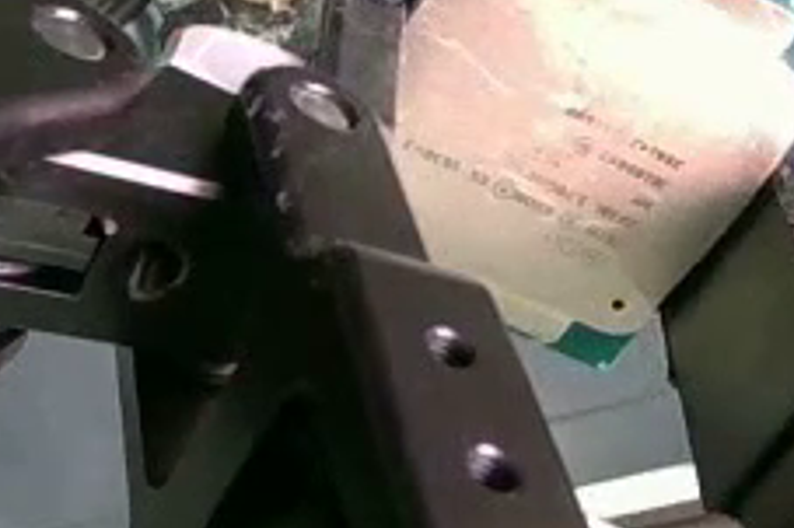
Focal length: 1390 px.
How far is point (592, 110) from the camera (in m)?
0.143
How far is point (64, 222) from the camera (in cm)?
10.9
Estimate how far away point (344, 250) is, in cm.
9.6
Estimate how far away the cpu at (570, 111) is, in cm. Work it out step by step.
True size ≈ 4.1 cm
Opposite edges: (408, 21), (744, 209)
Apparent size = √((744 - 408)² + (209 - 21)²) = 385 px
Distance from the camera = focal length · true size / apparent size = 1390 · 4.1 / 385 = 14.8 cm
